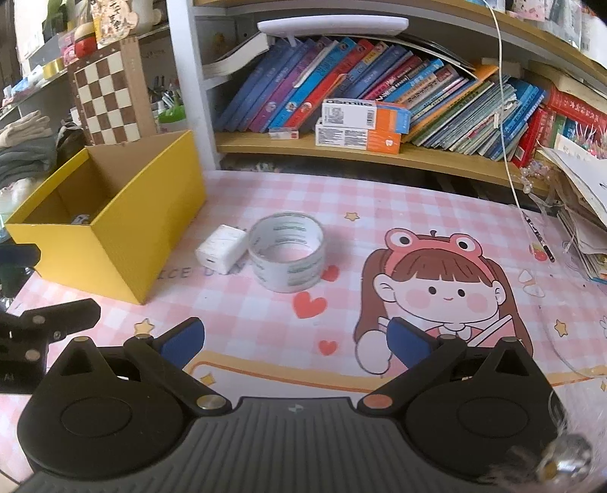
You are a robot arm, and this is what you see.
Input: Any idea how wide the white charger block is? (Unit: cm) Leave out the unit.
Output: 6.0
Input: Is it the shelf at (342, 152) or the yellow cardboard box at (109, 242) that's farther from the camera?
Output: shelf
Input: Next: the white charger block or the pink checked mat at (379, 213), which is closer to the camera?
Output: white charger block
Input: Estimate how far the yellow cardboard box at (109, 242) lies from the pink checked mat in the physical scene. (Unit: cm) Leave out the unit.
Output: 34.0
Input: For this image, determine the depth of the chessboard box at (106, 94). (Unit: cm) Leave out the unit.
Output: 32.6
